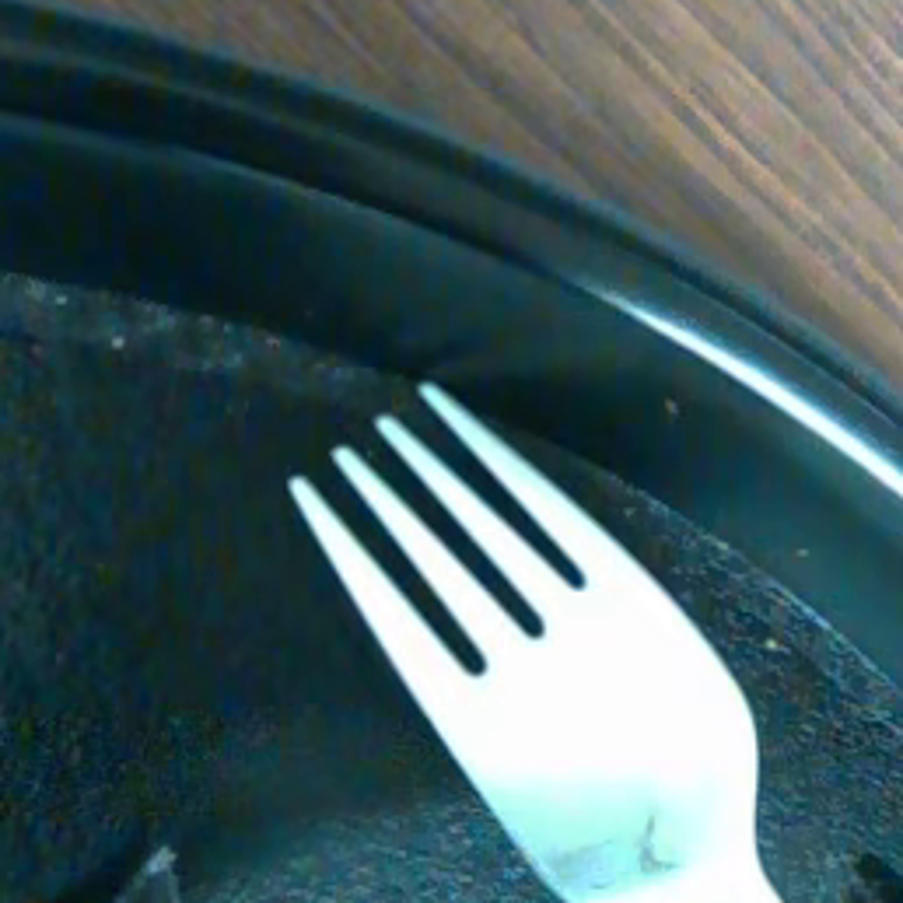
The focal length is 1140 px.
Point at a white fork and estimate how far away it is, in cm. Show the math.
Position in the image: (593, 726)
Opposite edges: (508, 834), (730, 675)
Span in the image = √((730 - 508)² + (834 - 675)²) = 273 px
Real span ≈ 2.8 cm
Distance from the camera = focal length · real span / span in the image = 1140 · 2.8 / 273 = 11.7 cm
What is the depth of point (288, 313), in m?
0.102
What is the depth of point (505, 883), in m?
0.109
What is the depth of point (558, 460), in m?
0.113
